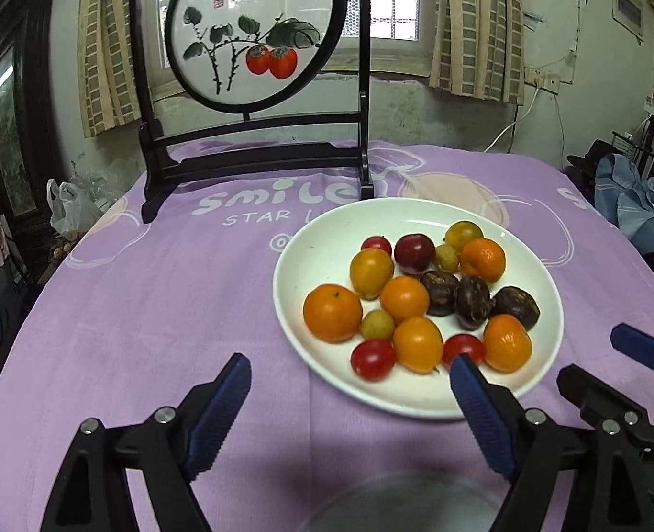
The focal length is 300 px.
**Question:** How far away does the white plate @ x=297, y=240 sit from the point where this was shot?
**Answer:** About 28.0 centimetres from the camera.

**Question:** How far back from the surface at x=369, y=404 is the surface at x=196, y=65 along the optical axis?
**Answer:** The surface at x=196, y=65 is farther by 15.9 centimetres.

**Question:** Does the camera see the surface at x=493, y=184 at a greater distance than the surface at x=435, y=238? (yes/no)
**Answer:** Yes.

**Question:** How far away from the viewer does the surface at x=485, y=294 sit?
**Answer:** That's 21.0 centimetres.

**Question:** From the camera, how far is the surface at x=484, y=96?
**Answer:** Somewhere near 70.1 centimetres.

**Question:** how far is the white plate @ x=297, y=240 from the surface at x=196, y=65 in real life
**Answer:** Somewhere around 34.1 centimetres.

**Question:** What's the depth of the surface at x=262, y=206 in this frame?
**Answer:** Approximately 37.5 centimetres.

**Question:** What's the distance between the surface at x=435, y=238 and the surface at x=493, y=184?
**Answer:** About 19.4 centimetres apart.

